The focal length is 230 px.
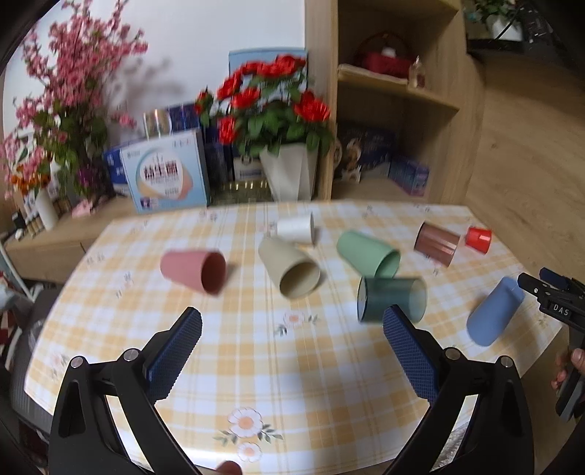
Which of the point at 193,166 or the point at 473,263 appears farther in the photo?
the point at 193,166

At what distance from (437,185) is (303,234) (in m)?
0.568

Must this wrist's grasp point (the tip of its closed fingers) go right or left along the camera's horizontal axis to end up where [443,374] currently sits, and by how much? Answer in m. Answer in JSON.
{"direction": "right", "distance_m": 0.056}

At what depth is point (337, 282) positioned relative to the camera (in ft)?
1.220

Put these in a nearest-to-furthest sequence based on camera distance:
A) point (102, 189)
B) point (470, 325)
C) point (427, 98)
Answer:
point (470, 325) < point (427, 98) < point (102, 189)

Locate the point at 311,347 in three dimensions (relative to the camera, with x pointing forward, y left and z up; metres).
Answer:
(0.275, -0.027, -0.139)

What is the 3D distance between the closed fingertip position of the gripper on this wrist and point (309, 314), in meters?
0.204

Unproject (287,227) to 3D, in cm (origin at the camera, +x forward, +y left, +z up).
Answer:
(42.7, 0.5, 2.9)

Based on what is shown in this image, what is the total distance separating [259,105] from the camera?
416 mm

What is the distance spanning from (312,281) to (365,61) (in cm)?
74.6

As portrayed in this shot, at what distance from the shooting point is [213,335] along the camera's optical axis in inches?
11.26

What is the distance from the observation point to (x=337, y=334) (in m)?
0.291

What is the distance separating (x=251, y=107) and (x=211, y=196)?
363mm

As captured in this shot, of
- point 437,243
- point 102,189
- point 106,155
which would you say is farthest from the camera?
point 102,189

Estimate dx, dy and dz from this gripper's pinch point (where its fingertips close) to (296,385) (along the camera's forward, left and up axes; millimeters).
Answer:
(100, -7, -136)

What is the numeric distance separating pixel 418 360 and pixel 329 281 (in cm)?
30.6

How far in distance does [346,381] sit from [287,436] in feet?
0.324

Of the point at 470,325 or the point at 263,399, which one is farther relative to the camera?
the point at 470,325

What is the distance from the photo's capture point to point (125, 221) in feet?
1.820

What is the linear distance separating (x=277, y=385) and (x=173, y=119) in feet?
2.527

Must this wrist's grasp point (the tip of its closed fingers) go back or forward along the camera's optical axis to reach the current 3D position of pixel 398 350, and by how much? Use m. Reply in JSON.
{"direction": "back", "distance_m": 0.043}

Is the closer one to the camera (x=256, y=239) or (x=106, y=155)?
(x=256, y=239)

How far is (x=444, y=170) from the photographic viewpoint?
59.7cm

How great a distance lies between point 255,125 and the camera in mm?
411

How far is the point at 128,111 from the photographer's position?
25.74 inches

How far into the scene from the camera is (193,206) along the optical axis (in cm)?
66.6

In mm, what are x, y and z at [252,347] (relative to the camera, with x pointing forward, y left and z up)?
(274, 50, -139)
